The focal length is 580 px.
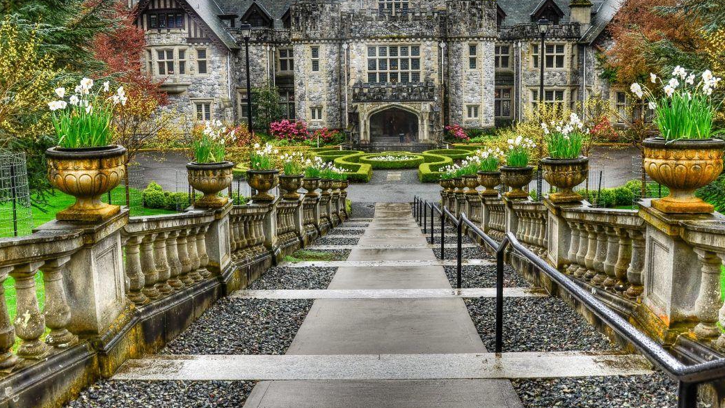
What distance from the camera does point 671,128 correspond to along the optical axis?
413 centimetres

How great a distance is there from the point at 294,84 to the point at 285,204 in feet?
111

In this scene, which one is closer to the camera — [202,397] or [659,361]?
[659,361]

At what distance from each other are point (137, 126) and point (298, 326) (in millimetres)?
13837

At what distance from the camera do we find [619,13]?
108 feet

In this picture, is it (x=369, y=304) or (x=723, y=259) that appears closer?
(x=723, y=259)

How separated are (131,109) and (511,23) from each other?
3447 cm

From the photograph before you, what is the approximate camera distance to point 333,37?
41.0 metres

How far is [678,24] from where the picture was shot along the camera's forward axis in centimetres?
2159

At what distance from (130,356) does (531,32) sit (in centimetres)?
4201

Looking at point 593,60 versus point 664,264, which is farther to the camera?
point 593,60

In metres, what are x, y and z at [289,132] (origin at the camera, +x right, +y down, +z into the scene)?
(-4.99, -4.93, 39.70)

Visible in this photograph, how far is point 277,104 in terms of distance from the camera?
42692 millimetres

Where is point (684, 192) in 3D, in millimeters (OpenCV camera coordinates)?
(2272, -81, 3988)

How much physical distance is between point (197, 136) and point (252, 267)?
338 inches

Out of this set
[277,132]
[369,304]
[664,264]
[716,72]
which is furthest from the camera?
[277,132]

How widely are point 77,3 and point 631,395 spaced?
16169mm

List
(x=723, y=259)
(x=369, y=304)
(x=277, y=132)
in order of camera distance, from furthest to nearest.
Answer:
(x=277, y=132)
(x=369, y=304)
(x=723, y=259)

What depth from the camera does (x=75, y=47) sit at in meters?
15.5

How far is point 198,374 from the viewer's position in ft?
13.6

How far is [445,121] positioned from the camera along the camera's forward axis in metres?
42.1

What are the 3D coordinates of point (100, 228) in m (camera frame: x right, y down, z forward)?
(-1.81, 0.17, 4.05)

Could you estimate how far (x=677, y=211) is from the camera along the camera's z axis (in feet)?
12.7
